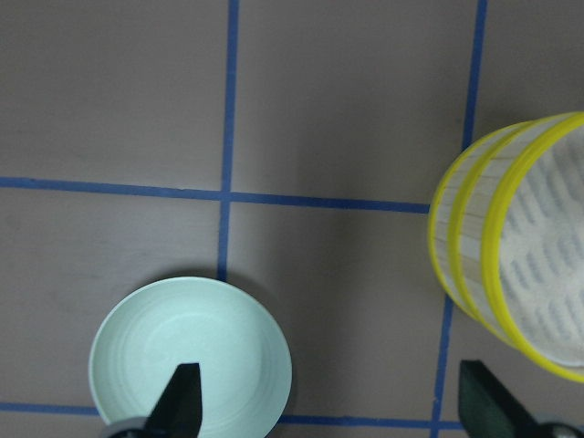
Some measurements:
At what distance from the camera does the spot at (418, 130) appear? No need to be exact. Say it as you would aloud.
forty-three centimetres
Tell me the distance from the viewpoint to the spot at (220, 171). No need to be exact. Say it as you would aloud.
forty-three centimetres
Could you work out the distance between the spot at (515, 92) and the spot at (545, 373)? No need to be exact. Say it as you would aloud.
thirty-one centimetres
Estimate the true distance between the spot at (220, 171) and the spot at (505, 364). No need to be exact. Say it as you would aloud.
thirty-seven centimetres
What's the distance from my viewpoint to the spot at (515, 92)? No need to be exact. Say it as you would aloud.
forty-three centimetres
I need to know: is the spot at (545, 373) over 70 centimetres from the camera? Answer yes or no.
no
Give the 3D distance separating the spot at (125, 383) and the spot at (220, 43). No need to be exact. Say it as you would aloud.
thirty-six centimetres
